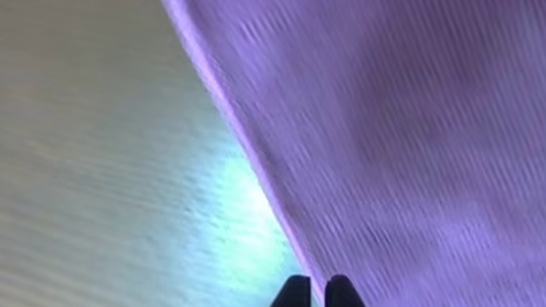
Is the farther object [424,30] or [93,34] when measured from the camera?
[93,34]

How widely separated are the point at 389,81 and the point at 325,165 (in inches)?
1.32

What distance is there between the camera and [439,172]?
0.428ft

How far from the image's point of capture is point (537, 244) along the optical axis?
0.427 feet

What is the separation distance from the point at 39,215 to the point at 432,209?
0.469 ft

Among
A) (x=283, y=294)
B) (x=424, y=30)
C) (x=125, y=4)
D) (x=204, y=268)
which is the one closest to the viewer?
(x=283, y=294)

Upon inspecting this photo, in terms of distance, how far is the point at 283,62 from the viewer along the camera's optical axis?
5.22 inches

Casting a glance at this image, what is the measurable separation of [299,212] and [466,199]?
0.175 feet

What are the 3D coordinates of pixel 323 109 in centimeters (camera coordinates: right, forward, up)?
(1.6, 13.4, 1.4)

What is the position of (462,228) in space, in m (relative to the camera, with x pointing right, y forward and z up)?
(0.060, 0.134, -0.024)

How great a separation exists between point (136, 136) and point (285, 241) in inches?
2.47

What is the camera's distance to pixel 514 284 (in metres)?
0.14

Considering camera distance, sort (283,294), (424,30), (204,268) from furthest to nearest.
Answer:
(204,268), (424,30), (283,294)

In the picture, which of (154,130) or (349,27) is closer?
(349,27)

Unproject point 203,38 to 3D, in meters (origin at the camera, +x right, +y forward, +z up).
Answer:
(-0.021, 0.136, 0.036)

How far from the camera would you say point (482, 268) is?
13.7cm

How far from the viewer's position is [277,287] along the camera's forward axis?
15.8 cm

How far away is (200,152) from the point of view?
15.0 centimetres

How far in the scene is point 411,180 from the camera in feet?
0.44

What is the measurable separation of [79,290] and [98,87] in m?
0.08

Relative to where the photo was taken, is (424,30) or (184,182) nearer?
(424,30)

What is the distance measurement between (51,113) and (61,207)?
0.04 metres

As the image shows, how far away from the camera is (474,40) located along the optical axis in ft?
0.39
